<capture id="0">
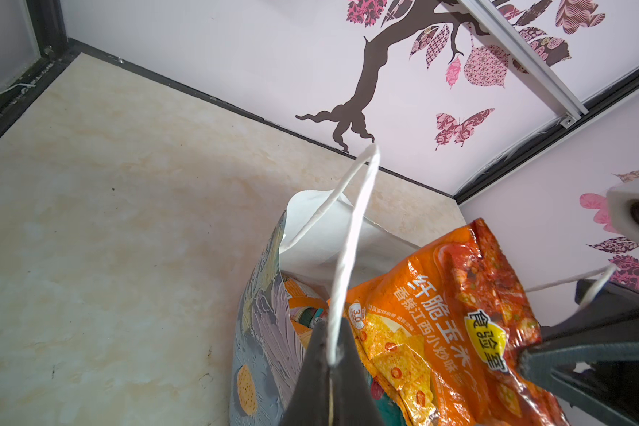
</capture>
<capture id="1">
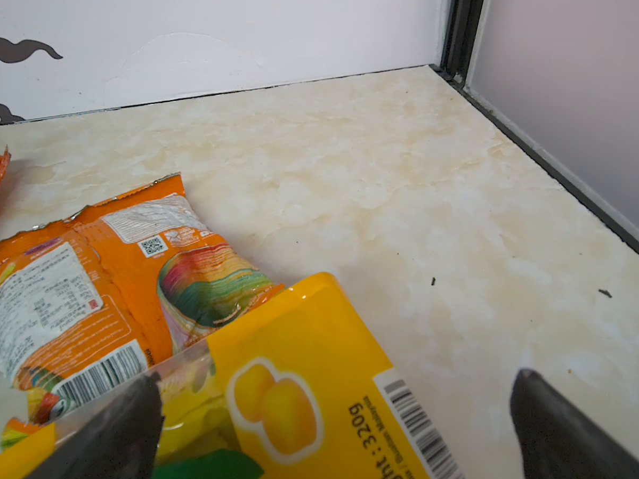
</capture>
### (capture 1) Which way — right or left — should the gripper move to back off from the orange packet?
Right.

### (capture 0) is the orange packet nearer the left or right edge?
Right.

